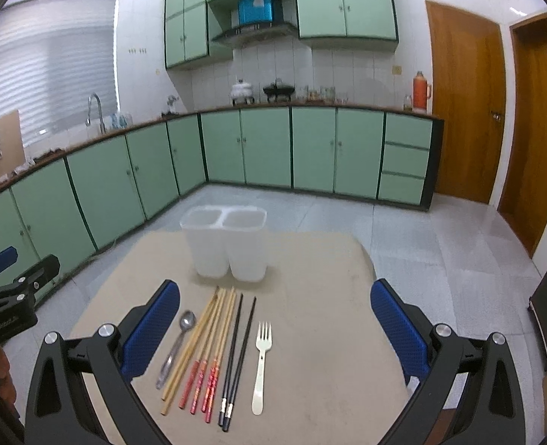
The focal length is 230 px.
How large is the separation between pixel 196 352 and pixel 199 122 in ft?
7.05

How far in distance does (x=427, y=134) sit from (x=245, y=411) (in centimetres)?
180.3

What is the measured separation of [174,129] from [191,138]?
243 mm

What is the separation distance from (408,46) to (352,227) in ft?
5.76

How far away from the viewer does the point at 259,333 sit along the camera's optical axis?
0.33 meters

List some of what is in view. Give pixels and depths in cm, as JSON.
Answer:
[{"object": "bench", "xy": [324, 310], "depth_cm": 36.2}]

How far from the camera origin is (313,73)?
73.58 inches

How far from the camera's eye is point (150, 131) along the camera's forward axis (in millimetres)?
1502

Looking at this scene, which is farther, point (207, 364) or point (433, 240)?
point (433, 240)

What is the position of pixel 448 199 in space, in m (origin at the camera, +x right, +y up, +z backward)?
(1.733, 0.216, -1.802)

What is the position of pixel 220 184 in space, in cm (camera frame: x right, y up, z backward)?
(-54.4, 38.8, -230.8)

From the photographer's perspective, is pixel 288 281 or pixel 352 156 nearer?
pixel 288 281

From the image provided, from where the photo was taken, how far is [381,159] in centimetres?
156.3

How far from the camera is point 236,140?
6.465ft

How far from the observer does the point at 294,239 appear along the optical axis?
54.6 cm

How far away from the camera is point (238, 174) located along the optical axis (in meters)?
2.15

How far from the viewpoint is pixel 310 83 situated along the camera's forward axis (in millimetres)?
1925

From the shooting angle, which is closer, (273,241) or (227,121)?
(273,241)
